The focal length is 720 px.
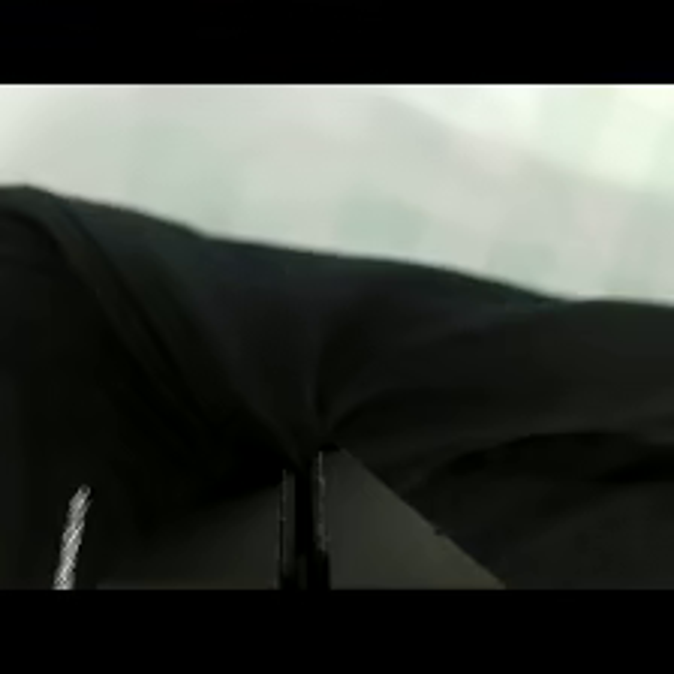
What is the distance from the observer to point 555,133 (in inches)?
11.89

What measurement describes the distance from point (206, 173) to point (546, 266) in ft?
0.54

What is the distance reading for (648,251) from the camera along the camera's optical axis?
353mm

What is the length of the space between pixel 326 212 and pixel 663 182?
18.2cm

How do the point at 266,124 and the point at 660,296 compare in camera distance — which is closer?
the point at 266,124

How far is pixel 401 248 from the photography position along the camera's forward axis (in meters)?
0.28

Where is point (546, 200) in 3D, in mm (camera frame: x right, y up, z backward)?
(100, 64, -311)

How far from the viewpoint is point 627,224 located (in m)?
0.34

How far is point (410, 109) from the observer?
0.875 feet

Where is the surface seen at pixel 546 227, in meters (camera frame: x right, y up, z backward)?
(0.101, 0.053, -0.316)

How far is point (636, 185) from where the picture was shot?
1.096 ft

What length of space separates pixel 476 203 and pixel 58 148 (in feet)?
0.54

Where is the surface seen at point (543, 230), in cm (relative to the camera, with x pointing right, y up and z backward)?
(10.0, 5.2, -31.5)

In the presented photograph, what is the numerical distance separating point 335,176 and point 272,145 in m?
0.03

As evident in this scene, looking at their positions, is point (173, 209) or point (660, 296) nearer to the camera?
point (173, 209)

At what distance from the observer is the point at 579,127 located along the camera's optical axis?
0.31m

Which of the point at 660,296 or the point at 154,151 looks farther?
the point at 660,296

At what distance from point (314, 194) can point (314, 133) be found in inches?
0.82

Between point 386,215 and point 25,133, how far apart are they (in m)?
0.13

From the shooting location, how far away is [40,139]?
21.1 cm

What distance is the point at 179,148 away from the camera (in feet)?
0.76
